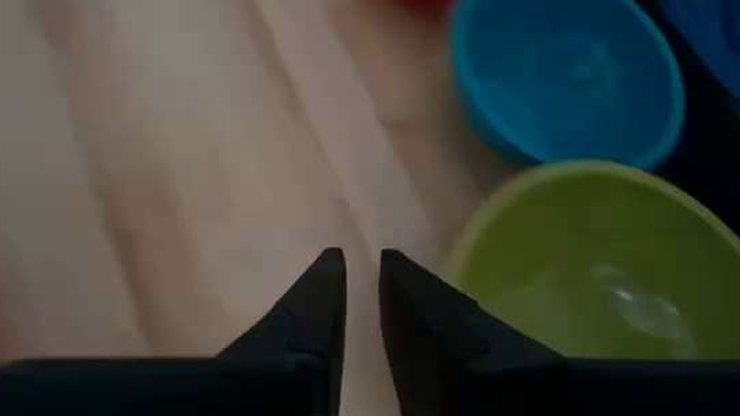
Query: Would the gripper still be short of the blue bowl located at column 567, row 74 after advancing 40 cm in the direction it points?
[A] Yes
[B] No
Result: [B] No
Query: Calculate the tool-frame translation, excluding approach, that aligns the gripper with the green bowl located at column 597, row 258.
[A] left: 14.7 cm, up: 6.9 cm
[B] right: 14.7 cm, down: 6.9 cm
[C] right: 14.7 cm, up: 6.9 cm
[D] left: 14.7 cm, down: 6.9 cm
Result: [B] right: 14.7 cm, down: 6.9 cm
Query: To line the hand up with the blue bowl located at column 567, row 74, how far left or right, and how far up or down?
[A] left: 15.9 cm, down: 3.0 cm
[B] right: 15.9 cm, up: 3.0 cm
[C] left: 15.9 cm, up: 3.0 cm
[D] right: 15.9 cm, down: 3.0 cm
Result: [B] right: 15.9 cm, up: 3.0 cm
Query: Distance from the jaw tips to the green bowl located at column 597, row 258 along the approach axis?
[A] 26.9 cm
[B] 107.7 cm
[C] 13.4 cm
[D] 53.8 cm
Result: [C] 13.4 cm
